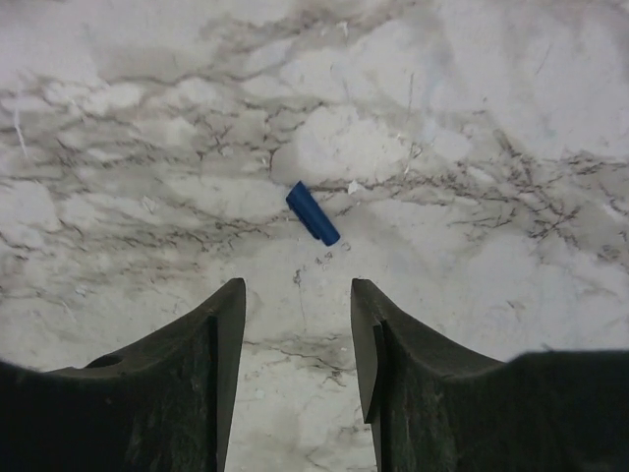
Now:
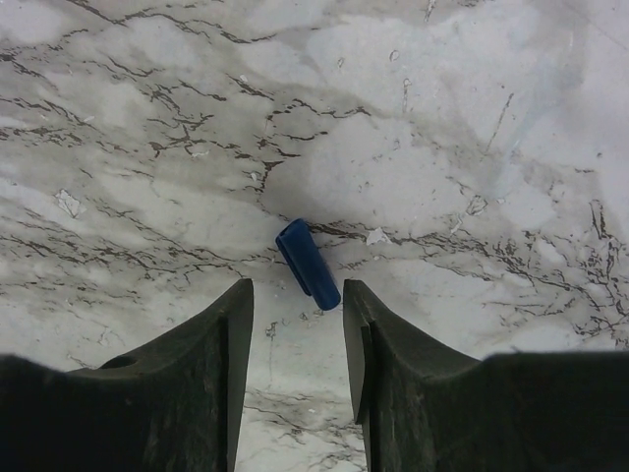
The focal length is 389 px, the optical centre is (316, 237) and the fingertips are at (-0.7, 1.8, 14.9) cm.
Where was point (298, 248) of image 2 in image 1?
[303, 206]
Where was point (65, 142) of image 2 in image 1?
[145, 162]
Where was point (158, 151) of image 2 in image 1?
[201, 156]
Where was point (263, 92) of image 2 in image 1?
[260, 106]
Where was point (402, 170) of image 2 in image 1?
[358, 137]
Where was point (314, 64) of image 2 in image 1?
[287, 83]
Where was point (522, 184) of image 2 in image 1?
[441, 129]
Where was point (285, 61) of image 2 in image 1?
[269, 85]
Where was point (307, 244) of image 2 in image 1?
[308, 201]
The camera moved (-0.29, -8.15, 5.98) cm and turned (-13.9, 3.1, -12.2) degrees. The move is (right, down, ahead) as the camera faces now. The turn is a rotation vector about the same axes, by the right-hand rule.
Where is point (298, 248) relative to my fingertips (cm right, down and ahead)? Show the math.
Same point in image 1: (303, 206)
Lens distortion: small
Corrected for the turn = (303, 206) rotated by (13.9, -3.1, 12.2) degrees = (298, 103)
Parallax in y = 103 − 248 = -145 px
Pixels from centre = 103 − 237 = -134 px
Depth = (focal length × move down − pixels from centre × move ahead) / parallax = (389 × (-8.15) − (-134) × 5.98) / (-145) = (-3170.35 − (-801.32)) / (-145) = -2369.03 / (-145) = 16.3 cm
Right of the camera = (x − centre x) × depth / focal length = (298 − 316) × 16.3 / 389 = -0.8 cm
Down from the camera = (y − centre y) × depth / focal length = (248 − 237) × 16.3 / 389 = 0.5 cm
Offset = (right, down, depth) − fingertips = (-0.8, 0.5, 16.3) − (-0.7, 1.8, 14.9) = (-0.1, -1.3, 1.4) cm
Between the fingers? no
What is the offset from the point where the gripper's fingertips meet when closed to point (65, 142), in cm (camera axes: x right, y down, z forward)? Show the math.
Same point in image 1: (145, 162)
Lens distortion: small
Corrected for the turn = (145, 162) rotated by (13.9, -3.1, 12.2) degrees = (135, 11)
Parallax in y = 11 − 142 = -131 px
Pixels from centre = 11 − 237 = -226 px
Depth = (focal length × move down − pixels from centre × move ahead) / parallax = (389 × (-8.15) − (-226) × 5.98) / (-131) = (-3170.35 − (-1351.48)) / (-131) = -1818.87 / (-131) = 13.9 cm
Right of the camera ≈ -9.1 cm
Down from the camera ≈ -3.5 cm
Offset = (right, down, depth) − fingertips = (-9.1, -3.5, 13.9) − (-0.7, 1.8, 14.9) = (-8.4, -5.3, -1.0) cm
Between the fingers? no
